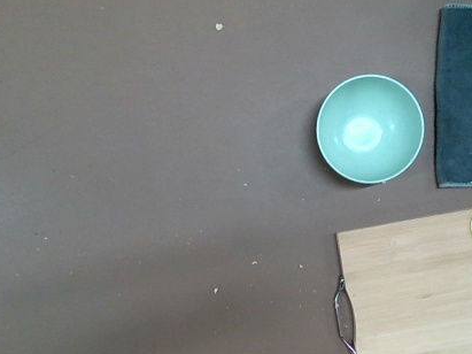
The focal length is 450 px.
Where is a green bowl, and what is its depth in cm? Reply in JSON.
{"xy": [370, 129], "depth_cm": 58.5}
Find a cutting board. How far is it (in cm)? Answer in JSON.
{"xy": [439, 300], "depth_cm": 60.0}
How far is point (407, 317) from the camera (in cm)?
60.2
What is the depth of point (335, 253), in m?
0.608
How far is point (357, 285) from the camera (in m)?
0.600
